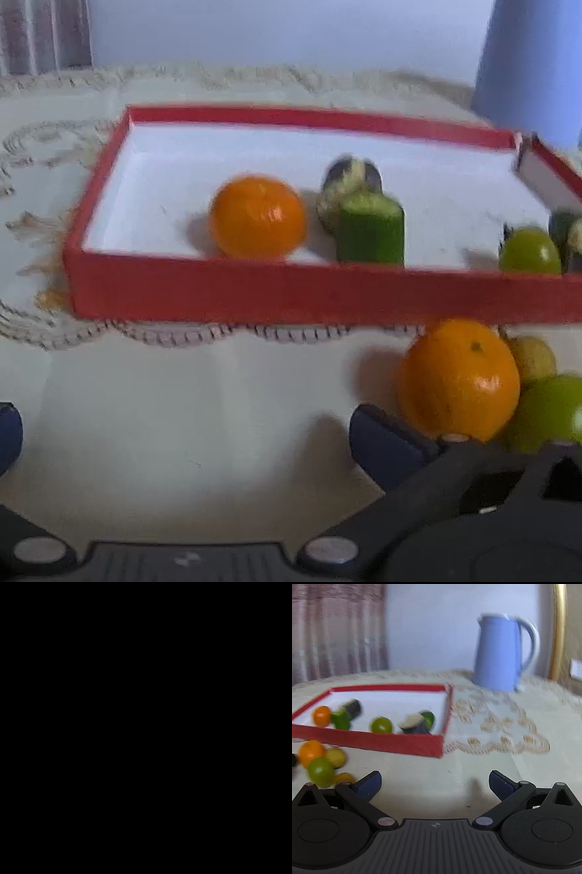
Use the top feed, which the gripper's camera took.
[request] From the viewpoint of this shot, is the glossy orange located at x=458, y=389 under 0.4 m away?
[reply] Yes.
[request] Which is nearer to the camera, would you say: the green fruit located at x=558, y=415 or the spot at pixel x=447, y=185?
[reply] The green fruit located at x=558, y=415 sits closer.
[request] how far away is the spot at pixel x=192, y=106 from the camera in this shot
(Unit: meters)
[reply] Looks like 0.324 m.
[request] Work out how far the spot at pixel x=124, y=126 is from the camera's viewpoint. (Unit: meters)
[reply] Its depth is about 0.293 m.
